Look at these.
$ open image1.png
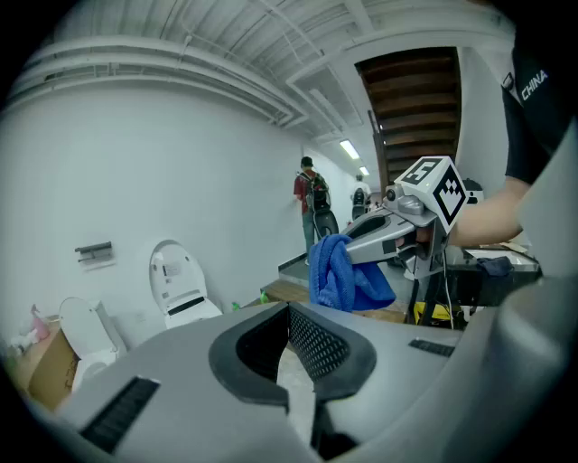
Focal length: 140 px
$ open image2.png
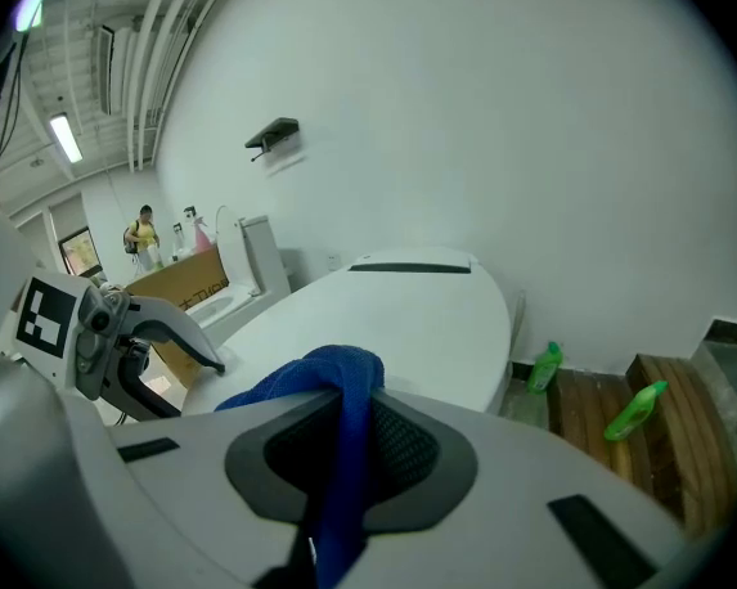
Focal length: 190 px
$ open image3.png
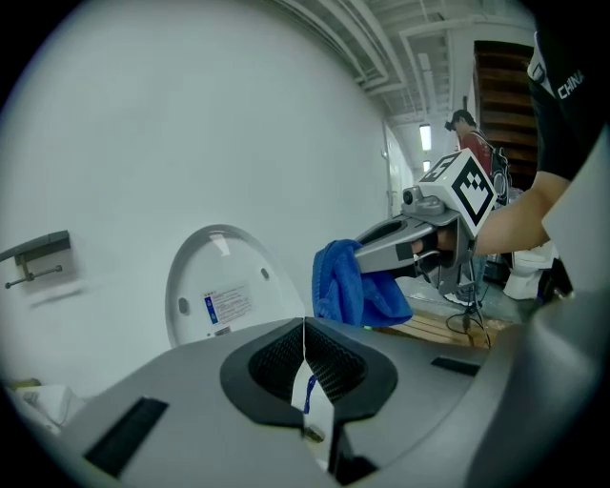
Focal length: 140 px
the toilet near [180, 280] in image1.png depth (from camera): 0.91 meters.
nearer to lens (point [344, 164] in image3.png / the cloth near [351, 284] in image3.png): The cloth near [351, 284] in image3.png.
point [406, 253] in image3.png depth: 0.13 meters.
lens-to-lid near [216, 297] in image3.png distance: 0.37 meters.
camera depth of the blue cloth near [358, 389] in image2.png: 0.09 meters.
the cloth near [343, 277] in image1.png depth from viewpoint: 0.14 meters.
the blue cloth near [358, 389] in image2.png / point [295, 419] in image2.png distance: 0.04 meters.
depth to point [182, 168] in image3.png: 0.33 meters.
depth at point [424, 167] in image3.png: 3.57 meters.
